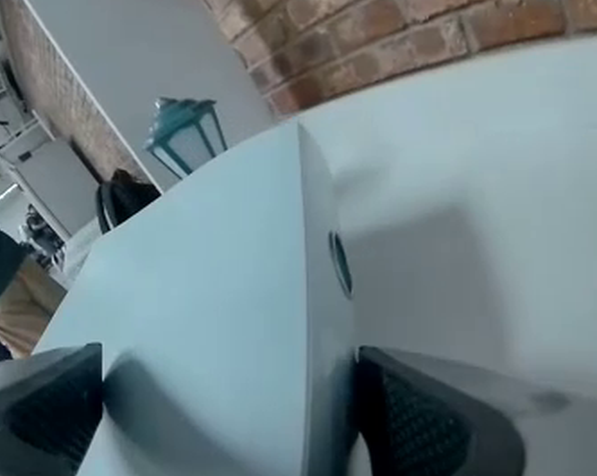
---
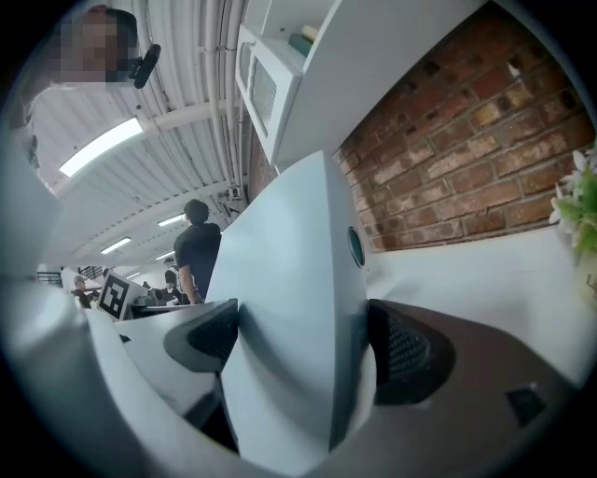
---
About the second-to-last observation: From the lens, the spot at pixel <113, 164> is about 1.53 m away.
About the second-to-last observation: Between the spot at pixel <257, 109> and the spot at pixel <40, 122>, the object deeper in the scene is the spot at pixel <40, 122>.
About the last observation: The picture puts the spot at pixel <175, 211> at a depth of 3.03 m.
